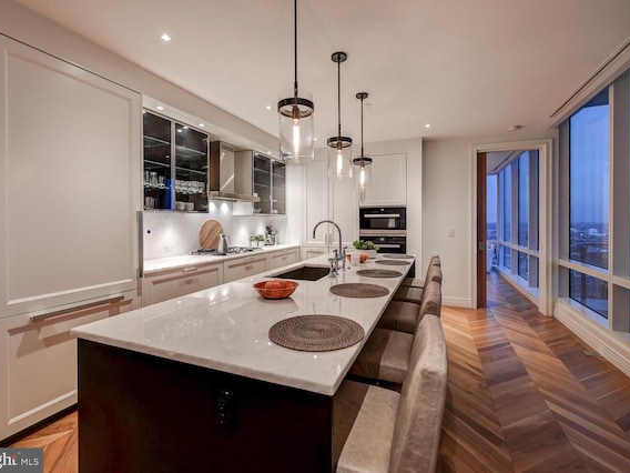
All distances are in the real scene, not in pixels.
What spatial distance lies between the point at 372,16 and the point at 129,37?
167 centimetres

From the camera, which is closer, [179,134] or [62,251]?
[62,251]

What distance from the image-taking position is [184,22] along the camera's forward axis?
202cm

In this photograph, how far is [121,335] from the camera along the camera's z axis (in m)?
1.17

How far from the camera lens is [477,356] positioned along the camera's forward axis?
9.72 feet

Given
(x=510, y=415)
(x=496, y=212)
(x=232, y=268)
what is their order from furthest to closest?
(x=496, y=212) → (x=232, y=268) → (x=510, y=415)

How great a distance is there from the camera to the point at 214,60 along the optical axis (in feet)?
8.14

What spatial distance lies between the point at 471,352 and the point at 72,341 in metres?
3.36

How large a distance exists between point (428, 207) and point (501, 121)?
1.53m

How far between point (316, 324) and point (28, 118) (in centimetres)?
211

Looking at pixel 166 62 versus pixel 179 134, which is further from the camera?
pixel 179 134

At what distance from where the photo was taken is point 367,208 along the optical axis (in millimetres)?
4908

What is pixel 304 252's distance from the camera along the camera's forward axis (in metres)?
5.40

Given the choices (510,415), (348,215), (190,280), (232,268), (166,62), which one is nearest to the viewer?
(510,415)

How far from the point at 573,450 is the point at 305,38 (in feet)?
9.98

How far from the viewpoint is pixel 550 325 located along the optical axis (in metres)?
3.83

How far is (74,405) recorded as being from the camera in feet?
7.28

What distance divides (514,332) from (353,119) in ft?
10.5

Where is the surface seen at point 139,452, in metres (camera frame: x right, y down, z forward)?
(-0.64, 0.79, 1.15)

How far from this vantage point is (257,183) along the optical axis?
467 cm

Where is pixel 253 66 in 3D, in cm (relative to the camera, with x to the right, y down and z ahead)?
(-50, -140, 257)

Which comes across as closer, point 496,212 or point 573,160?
point 573,160

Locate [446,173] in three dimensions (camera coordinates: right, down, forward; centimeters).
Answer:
(204, -97, 478)
